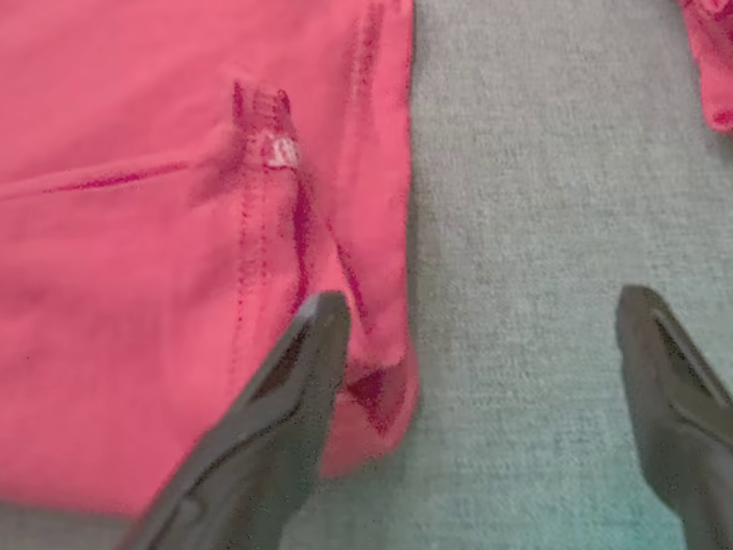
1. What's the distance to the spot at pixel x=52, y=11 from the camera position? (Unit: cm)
21.4 cm.
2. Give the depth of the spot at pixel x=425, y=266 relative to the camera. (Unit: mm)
148 mm.
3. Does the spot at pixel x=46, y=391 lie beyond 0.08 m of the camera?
Yes.
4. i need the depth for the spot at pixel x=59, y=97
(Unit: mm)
186 mm.
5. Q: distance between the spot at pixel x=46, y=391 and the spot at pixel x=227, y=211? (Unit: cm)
4.6 cm.
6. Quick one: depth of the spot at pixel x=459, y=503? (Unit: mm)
120 mm.
